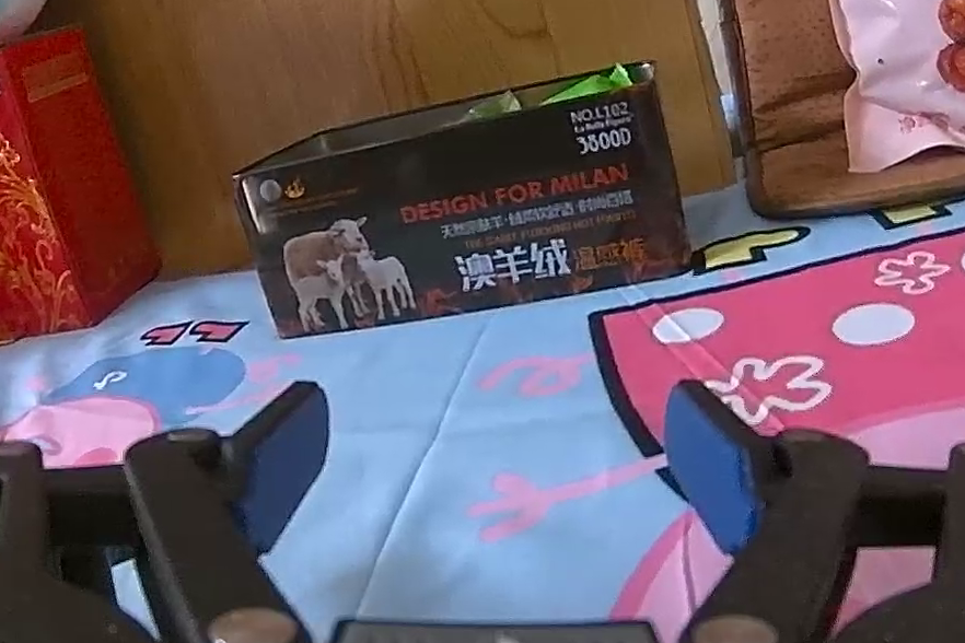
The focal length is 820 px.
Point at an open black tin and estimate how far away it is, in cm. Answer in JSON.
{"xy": [466, 224], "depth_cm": 34.9}
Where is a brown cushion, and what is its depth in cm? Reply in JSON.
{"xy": [778, 71], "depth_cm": 45.6}
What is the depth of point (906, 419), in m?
0.194
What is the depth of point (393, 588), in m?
0.190
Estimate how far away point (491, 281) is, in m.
0.353
